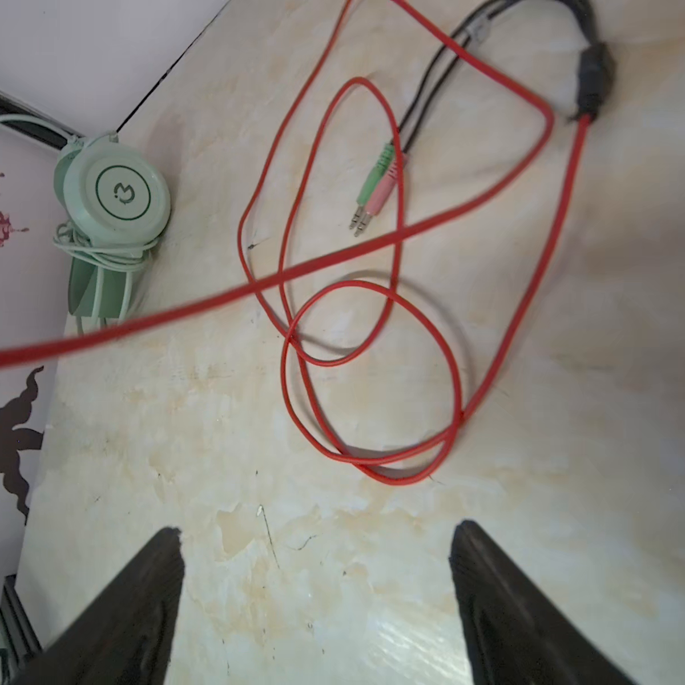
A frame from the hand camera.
Operator: Based on this wrist cam shot, is the mint-green headphones left of where the TCP is now? (Y/N)
Robot: Y
Operator: What vertical correction in the tool frame aligns the tool tip with the mint-green headphones, in millimeters?
Robot: 29 millimetres up relative to the gripper axis.
Operator: how much further forward from the fingertips to the mint-green headphones
Answer in millimeters.
Robot: Around 340 millimetres forward.
